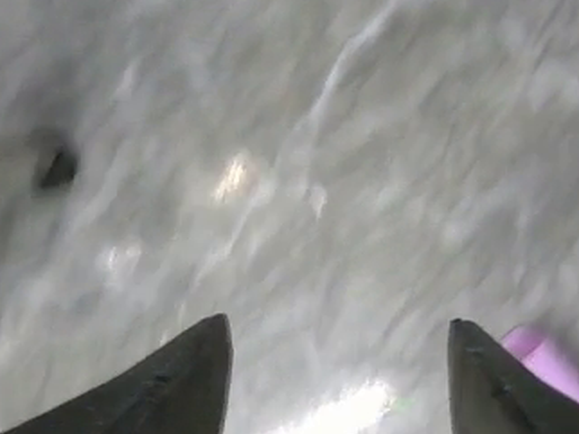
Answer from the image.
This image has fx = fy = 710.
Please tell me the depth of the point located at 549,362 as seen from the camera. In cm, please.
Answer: 25.1
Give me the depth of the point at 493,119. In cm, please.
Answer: 24.9
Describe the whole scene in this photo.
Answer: A blurry grey surface with pale streaks and bright reflections fills the view, with a small dark spot on the left. Two dark gripper fingers reach in from the bottom edge. A pinkish-purple object with a rounded end is partly visible at the lower right.
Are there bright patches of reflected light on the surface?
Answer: Yes, there are bright patches of reflected light on it.
